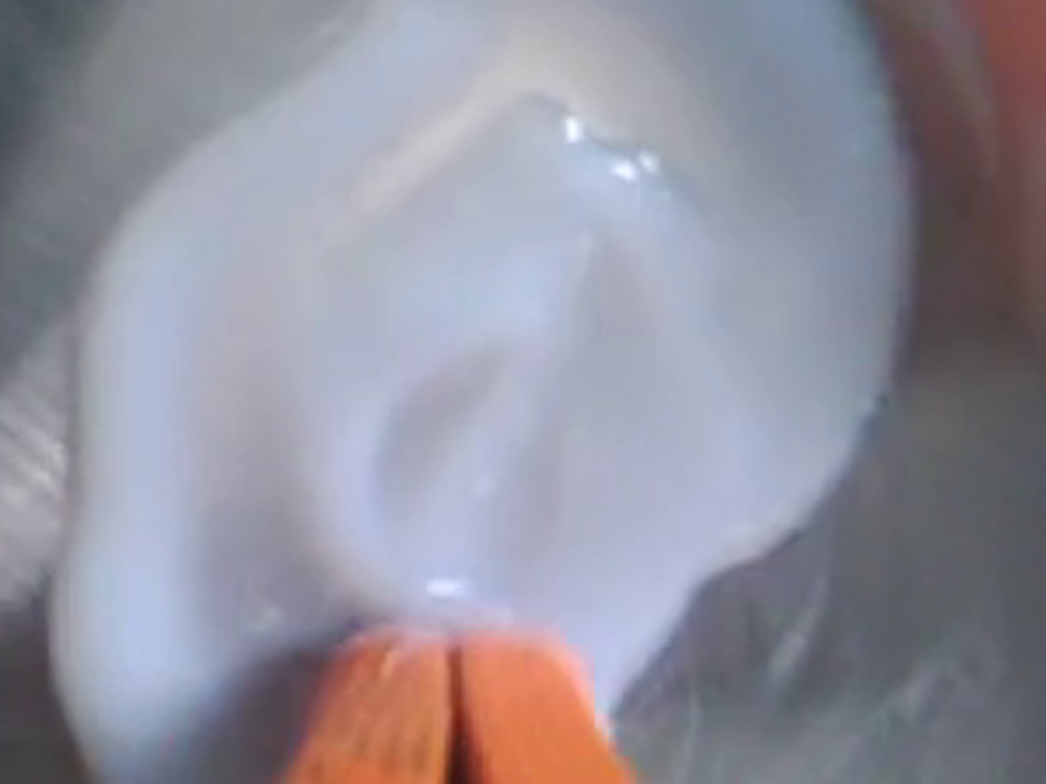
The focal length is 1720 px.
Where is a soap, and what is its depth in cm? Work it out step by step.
Location: (505, 323)
Endpoints: (226, 124), (701, 579)
Size in pixels = √((701 − 226)² + (579 − 124)²) = 658 px
Real size ≈ 4.8 cm
Distance from the camera = focal length × real size / size in pixels = 1720 × 4.8 / 658 = 12.5 cm
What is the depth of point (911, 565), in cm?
13.1
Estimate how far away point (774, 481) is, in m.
0.127
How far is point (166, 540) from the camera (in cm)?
11.7
